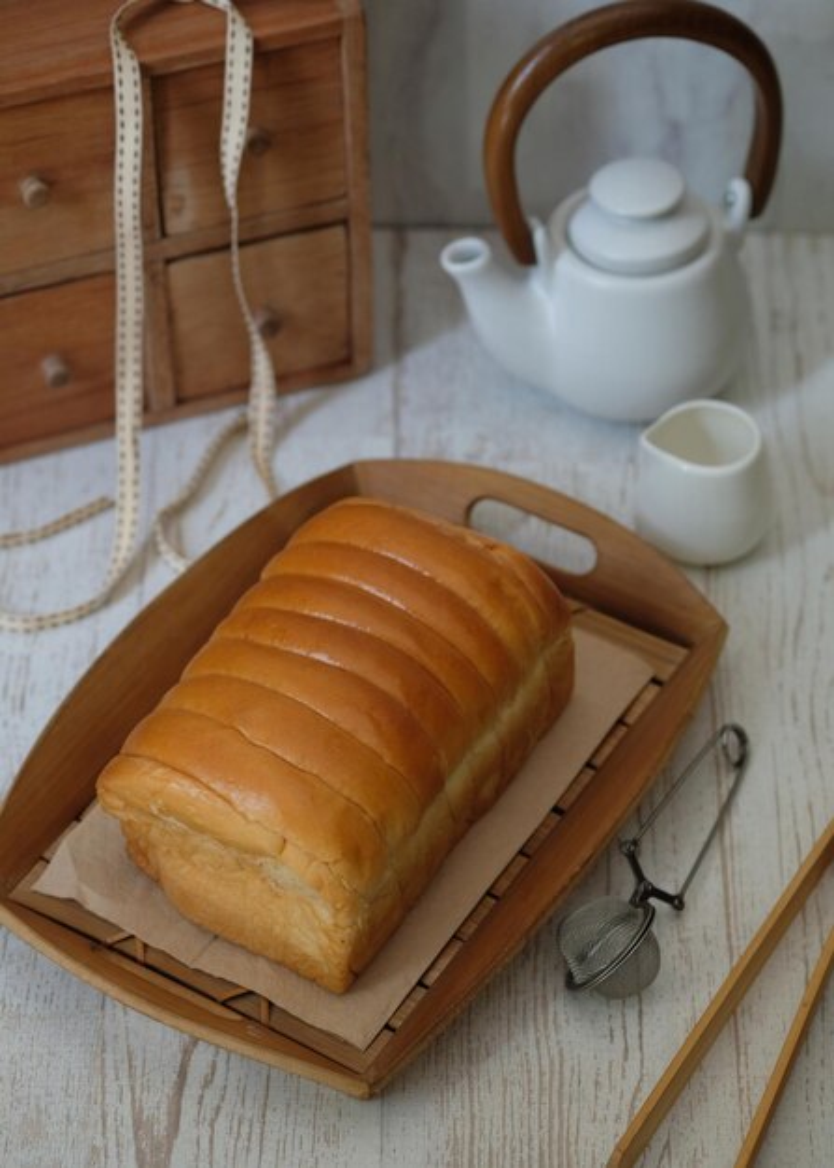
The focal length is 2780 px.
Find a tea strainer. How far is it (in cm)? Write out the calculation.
Pixel: (625, 926)
Edges: (583, 989), (741, 728)
Size in pixels = √((741 − 583)² + (989 − 728)²) = 305 px
Real size ≈ 13.1 cm
Distance = focal length × real size / size in pixels = 2780 × 13.1 / 305 = 119.4 cm
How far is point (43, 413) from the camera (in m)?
1.413
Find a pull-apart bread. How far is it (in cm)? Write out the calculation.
Pixel: (342, 734)
Edges: (189, 917), (502, 547)
Size in pixels = √((502 − 189)² + (917 − 547)²) = 485 px
Real size ≈ 20.5 cm
Distance = focal length × real size / size in pixels = 2780 × 20.5 / 485 = 117.5 cm
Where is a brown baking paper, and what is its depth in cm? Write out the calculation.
Pixel: (437, 905)
Edges: (152, 945), (650, 676)
Size in pixels = √((650 − 152)² + (945 − 676)²) = 566 px
Real size ≈ 24.5 cm
Distance = focal length × real size / size in pixels = 2780 × 24.5 / 566 = 120.3 cm
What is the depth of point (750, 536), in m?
1.357
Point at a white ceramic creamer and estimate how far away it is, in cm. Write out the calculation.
Pixel: (704, 484)
Edges: (702, 402), (704, 564)
Size in pixels = √((704 − 702)² + (564 − 402)²) = 162 px
Real size ≈ 7.9 cm
Distance = focal length × real size / size in pixels = 2780 × 7.9 / 162 = 135.6 cm
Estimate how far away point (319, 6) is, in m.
1.326
